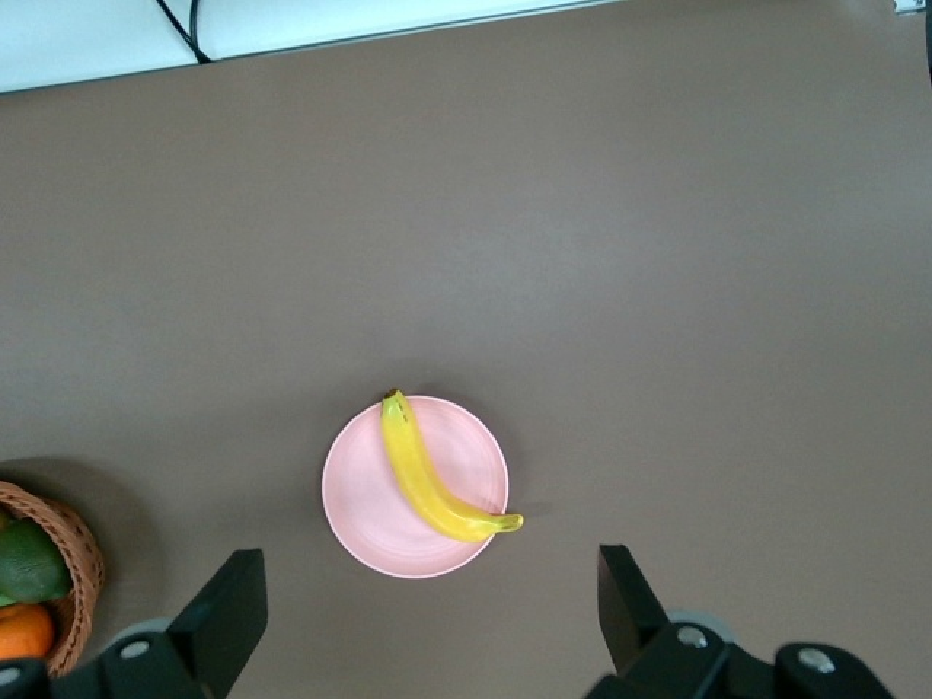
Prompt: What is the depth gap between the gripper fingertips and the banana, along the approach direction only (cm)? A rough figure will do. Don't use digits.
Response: forty centimetres

